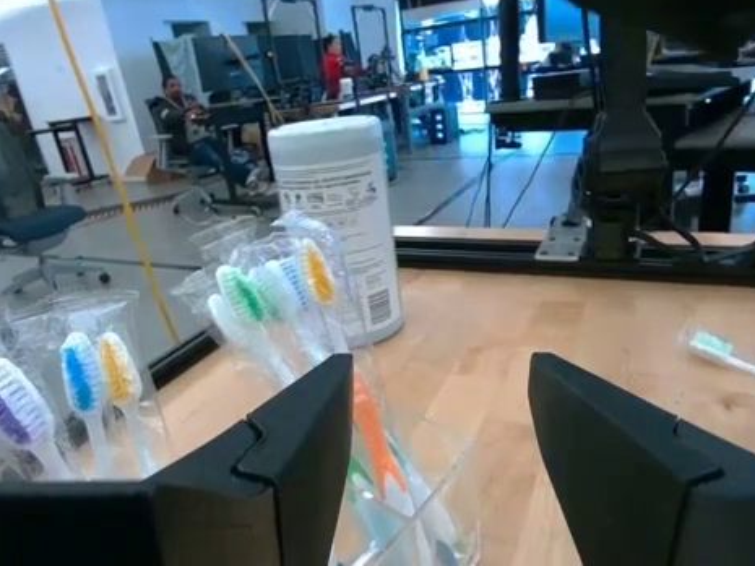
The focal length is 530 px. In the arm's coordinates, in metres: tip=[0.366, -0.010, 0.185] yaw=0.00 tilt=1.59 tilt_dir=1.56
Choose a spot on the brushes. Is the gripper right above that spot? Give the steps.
Brushes: pixel (275, 299)
Going straight down, the gripper lands: below the picture
Offset right in the picture ≈ -0.064 m
Offset up in the picture ≈ 0.123 m
Picture right, in the arm's axes = (cos(yaw), sin(yaw)) = (cos(0.00), sin(0.00)) = (1.000, 0.000)
Picture up, in the arm's axes = (-sin(yaw), cos(yaw)) = (0.000, 1.000)
Move = offset right × picture right + offset up × picture up = -0.064 × (1.000, 0.000) + 0.123 × (0.000, 1.000) = (-0.064, 0.123) m
Target = tip + move = (0.366, -0.010) + (-0.064, 0.123) = (0.302, 0.113) m
Distance to move = √((-0.064)² + 0.123²) = 0.139 m
Lined up (within 0.02 m)? 0.139 ≥ 0.02, so no
